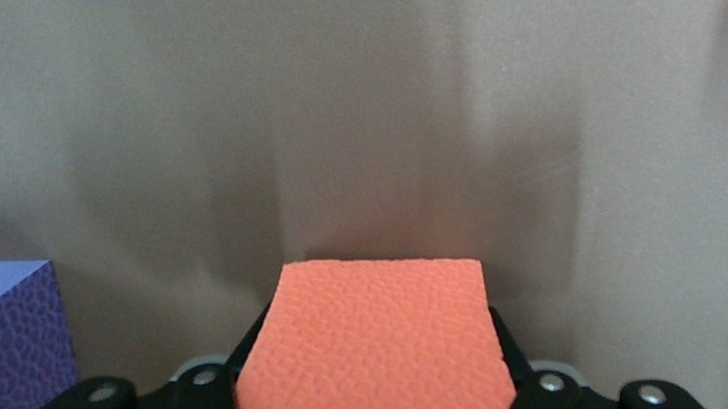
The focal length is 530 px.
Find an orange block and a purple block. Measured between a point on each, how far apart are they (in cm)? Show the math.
Orange block: pixel (377, 371), depth ≈ 10.8 cm
Purple block: pixel (23, 354), depth ≈ 15.1 cm
Difference in the image plane ≈ 10.6 cm
Depth difference = 15.1 - 10.8 = 4.3 cm
Total distance = √(difference in the image plane² + depth difference²) = √(10.6² + 4.3²) = 11.4 cm
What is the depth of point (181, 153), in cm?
15.2
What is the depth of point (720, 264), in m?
0.156
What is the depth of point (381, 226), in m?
0.156
